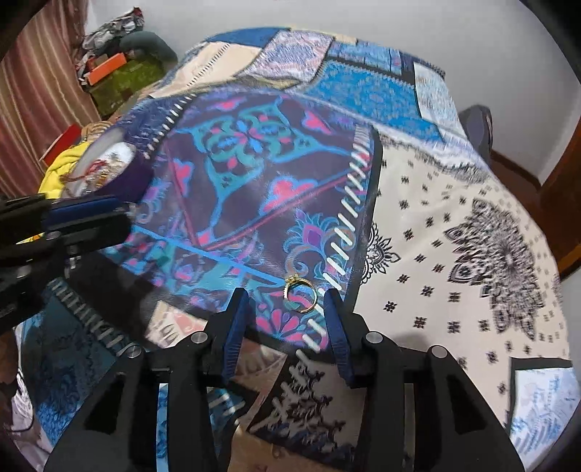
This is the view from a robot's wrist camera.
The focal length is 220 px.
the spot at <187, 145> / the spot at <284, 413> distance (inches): 8.2
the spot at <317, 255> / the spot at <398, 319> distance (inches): 2.5
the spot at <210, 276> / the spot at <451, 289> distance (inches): 5.5
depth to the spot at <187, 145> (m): 0.174
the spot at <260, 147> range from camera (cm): 16.1
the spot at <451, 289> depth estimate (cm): 9.1
